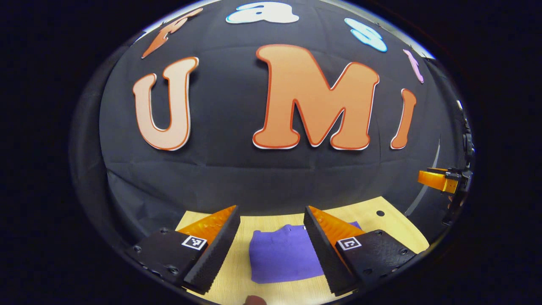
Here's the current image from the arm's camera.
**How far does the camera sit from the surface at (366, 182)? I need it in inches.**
Close to 18.5 in.

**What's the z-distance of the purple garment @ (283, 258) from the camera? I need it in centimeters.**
Maybe 34.3 cm.

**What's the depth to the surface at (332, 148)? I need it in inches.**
It's about 14.3 in away.

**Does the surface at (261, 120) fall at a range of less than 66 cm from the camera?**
Yes.

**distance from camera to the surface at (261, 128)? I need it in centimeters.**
Looks like 32.3 cm.

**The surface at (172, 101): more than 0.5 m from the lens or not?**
No.

